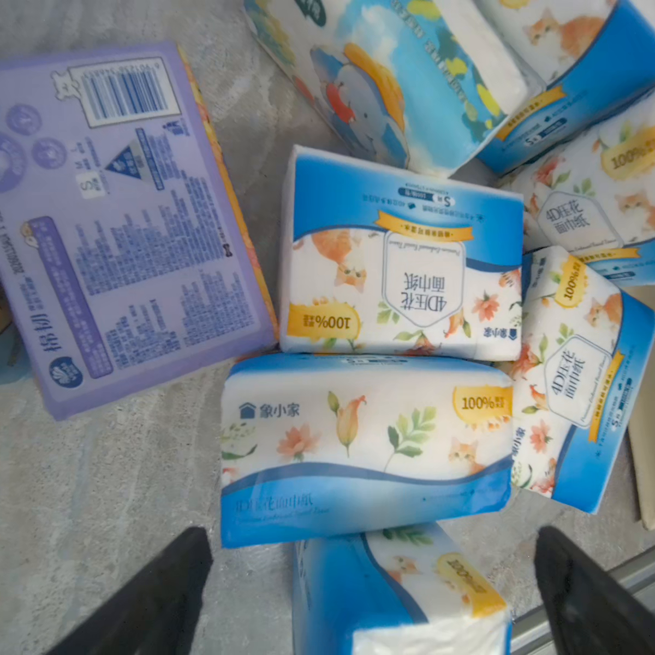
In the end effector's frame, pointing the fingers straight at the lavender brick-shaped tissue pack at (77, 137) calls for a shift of 4.8 inches to the left and 3.4 inches up.
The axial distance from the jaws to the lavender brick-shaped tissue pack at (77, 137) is 4.2 inches.
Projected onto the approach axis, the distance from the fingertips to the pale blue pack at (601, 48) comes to 5.2 inches.
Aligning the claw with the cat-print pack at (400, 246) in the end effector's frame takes 0.5 inches to the right and 1.7 inches up.
